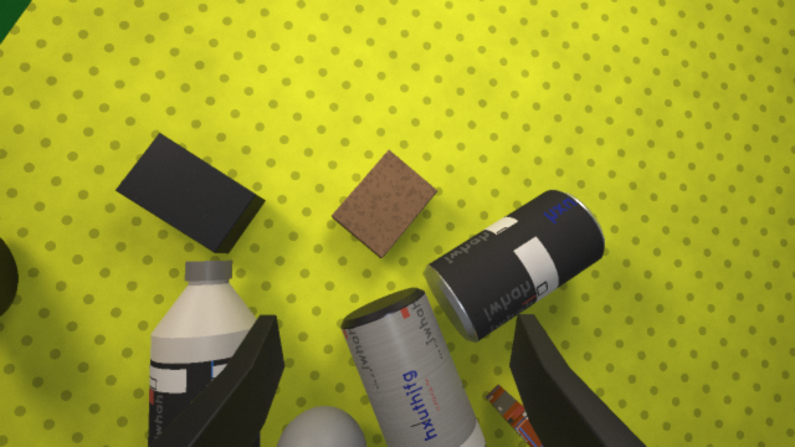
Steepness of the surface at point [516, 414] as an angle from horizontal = 90°
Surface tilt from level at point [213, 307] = 43°
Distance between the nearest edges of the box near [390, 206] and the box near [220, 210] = 55 millimetres
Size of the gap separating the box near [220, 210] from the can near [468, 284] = 136 millimetres
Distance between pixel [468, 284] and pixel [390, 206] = 86 millimetres
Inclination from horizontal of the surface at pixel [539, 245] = 13°
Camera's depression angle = 82°
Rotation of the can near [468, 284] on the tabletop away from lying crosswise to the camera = 31°
